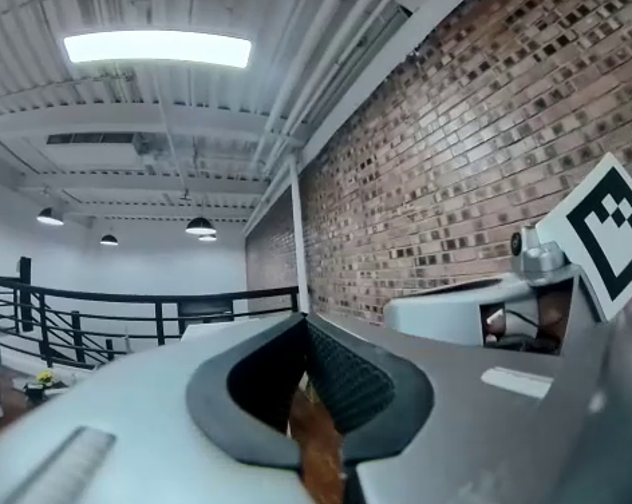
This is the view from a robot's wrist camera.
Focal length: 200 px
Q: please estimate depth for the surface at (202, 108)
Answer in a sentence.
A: The surface at (202, 108) lies at roughly 1.70 m from the camera.
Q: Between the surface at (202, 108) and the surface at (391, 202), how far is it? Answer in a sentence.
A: Going straight from the surface at (391, 202) to the surface at (202, 108) covers 2.21 m.
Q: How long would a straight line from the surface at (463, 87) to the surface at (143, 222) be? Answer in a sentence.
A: distance from the surface at (463, 87) to the surface at (143, 222) is roughly 7.95 m
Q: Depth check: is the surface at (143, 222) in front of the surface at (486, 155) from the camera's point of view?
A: No.
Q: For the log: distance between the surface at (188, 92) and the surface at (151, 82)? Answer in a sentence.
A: As the crow flies, the surface at (188, 92) to the surface at (151, 82) is 0.40 m.
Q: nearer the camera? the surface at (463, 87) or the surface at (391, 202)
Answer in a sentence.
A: Depth-wise, of the surface at (463, 87) and the surface at (391, 202), the nearer is the surface at (463, 87).
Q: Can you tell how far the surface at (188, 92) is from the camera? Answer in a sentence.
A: From the lens, the surface at (188, 92) is about 1.47 m away.
